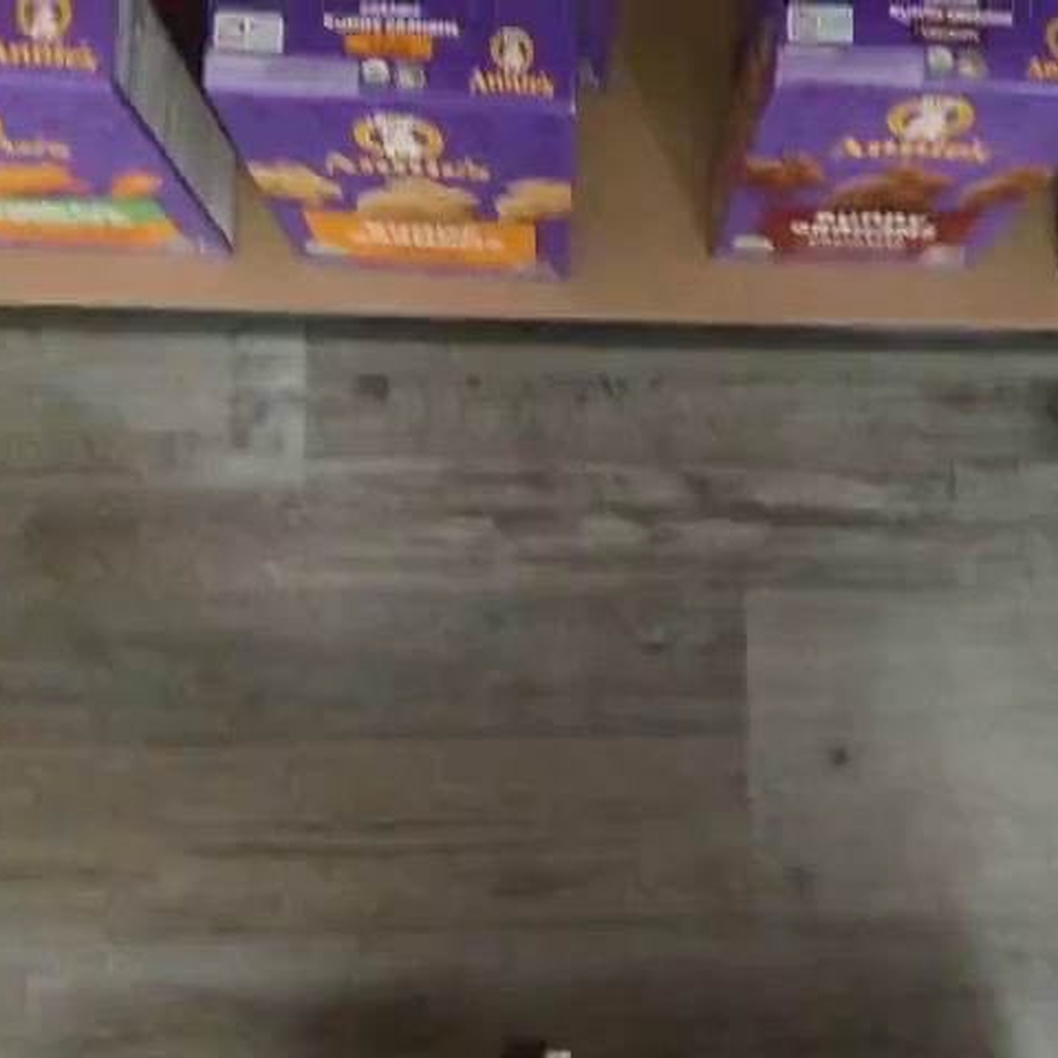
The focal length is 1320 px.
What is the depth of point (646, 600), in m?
0.748
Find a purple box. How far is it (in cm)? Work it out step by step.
Position in the image: (404, 131)
Endpoints: (232, 138), (574, 138)
Size in pixels = 574 - 232 = 342 px
Physical size ≈ 13.6 cm
Distance = focal length × physical size / size in pixels = 1320 × 13.6 / 342 = 52.5 cm
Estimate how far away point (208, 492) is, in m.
0.734
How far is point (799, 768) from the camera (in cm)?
74.4
